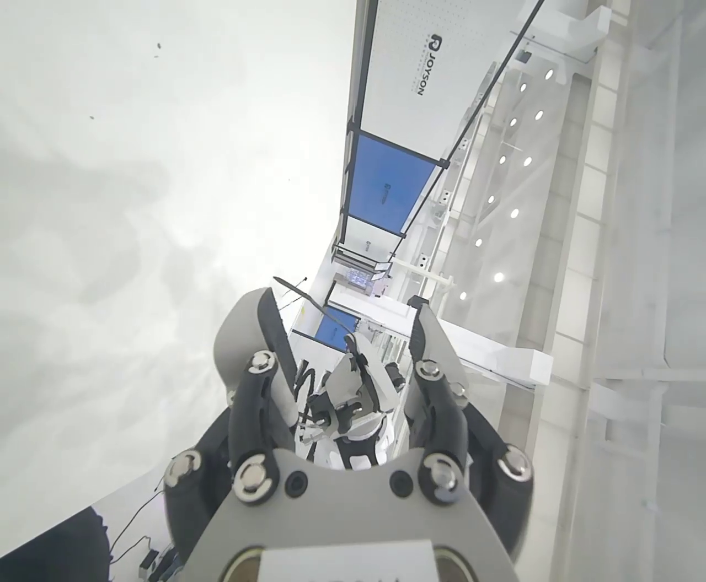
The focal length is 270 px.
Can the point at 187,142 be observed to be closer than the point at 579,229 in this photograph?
Yes

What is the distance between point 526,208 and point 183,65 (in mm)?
5560

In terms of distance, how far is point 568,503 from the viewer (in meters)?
2.93

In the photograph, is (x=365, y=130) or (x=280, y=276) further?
(x=365, y=130)

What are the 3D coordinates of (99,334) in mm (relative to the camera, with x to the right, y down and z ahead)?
(-152, 16, 149)

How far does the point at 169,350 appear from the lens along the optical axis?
221mm

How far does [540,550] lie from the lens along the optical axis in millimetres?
2814

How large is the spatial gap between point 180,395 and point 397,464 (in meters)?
0.28

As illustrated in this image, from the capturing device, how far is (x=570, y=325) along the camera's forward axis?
3393mm

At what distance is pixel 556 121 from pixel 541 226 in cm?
199.9

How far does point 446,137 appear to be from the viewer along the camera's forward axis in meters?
2.10

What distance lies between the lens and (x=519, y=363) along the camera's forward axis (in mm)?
3542

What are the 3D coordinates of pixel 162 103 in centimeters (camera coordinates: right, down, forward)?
(-10.1, -11.1, 13.2)

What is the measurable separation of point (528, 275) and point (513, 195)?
70.72 inches

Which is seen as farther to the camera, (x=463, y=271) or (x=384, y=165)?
(x=463, y=271)

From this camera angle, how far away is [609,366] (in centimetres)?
295.3

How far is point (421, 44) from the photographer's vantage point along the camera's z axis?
1651mm
